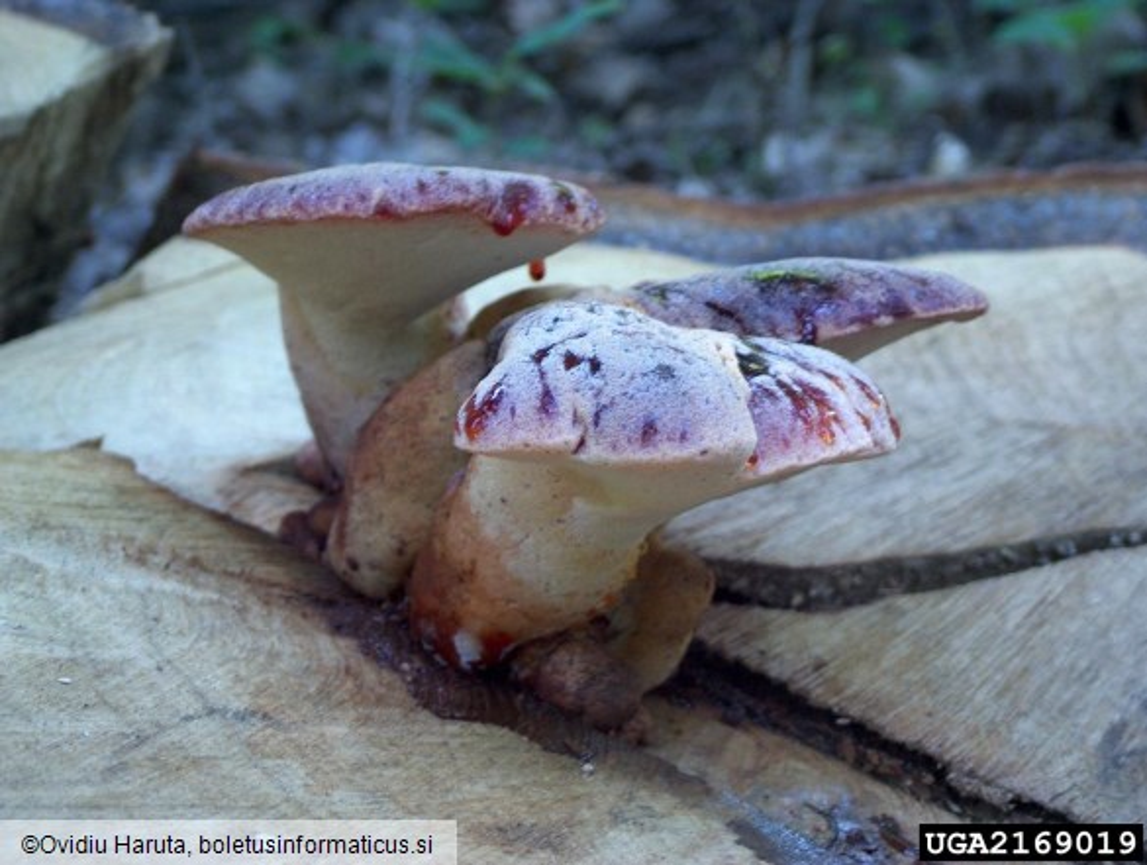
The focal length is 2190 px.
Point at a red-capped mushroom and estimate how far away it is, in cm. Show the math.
Pixel: (614, 463)
Endpoints: (410, 585), (818, 350)
Span in pixels = √((818 - 410)² + (585 - 350)²) = 471 px
Real span ≈ 8.3 cm
Depth = focal length × real span / span in pixels = 2190 × 8.3 / 471 = 38.6 cm
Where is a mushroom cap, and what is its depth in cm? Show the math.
Pixel: (667, 401)
Endpoints: (479, 385), (891, 416)
Span in pixels = √((891 - 479)² + (416 - 385)²) = 413 px
Real span ≈ 7.1 cm
Depth = focal length × real span / span in pixels = 2190 × 7.1 / 413 = 37.6 cm
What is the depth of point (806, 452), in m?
0.374
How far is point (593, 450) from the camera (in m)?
0.365
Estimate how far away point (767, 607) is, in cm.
49.5
